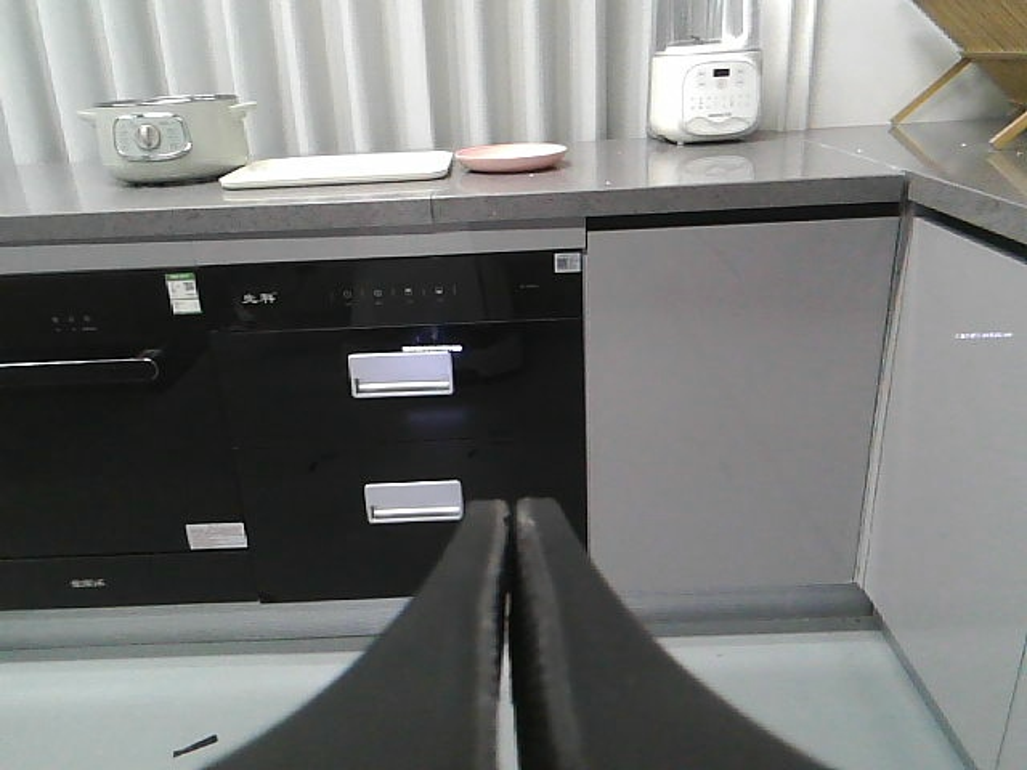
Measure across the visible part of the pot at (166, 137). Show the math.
True size ~ 13.7 cm
Opposite edges: (165, 97), (168, 182)
Size in pixels = sqrt((168 - 165)**2 + (182 - 97)**2) = 85 px
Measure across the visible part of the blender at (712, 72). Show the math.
True size ~ 20.3 cm
Opposite edges: (650, 72), (759, 72)
Size in pixels = 759 - 650 = 109 px
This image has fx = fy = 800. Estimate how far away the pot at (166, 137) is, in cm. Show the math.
Depth = focal length * true size / size in pixels = 800 * 13.7 / 85 = 128.9 cm
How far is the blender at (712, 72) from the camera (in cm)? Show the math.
Depth = focal length * true size / size in pixels = 800 * 20.3 / 109 = 149.0 cm
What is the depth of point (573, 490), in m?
1.330
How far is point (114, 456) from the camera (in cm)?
131.9
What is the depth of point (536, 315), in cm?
123.1
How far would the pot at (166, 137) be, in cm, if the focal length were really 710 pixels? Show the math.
Depth = focal length * true size / size in pixels = 710 * 13.7 / 85 = 114.4 cm
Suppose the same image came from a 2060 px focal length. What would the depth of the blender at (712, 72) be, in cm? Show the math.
Depth = focal length * true size / size in pixels = 2060 * 20.3 / 109 = 383.7 cm
